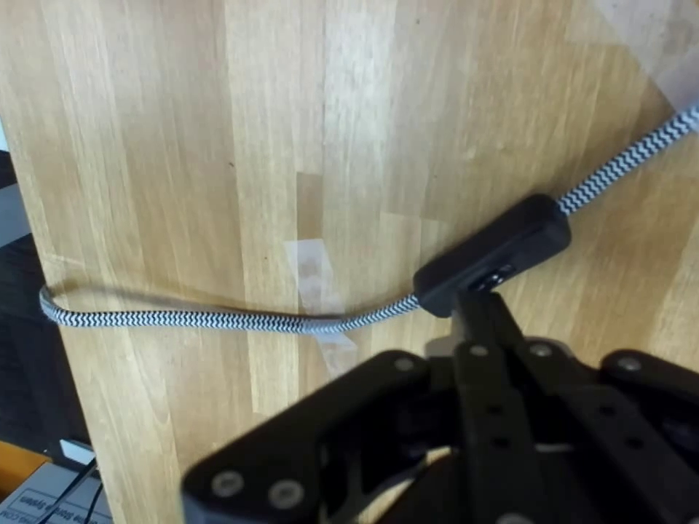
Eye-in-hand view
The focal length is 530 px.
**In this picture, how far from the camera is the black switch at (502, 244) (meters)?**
0.176

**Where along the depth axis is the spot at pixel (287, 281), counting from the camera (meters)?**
0.229

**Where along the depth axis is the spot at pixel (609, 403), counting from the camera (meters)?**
0.096

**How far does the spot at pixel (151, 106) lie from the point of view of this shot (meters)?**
0.212

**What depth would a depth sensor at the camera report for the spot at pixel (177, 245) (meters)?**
0.240

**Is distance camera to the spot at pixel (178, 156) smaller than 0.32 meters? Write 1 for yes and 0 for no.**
1

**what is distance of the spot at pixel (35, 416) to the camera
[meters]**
1.646

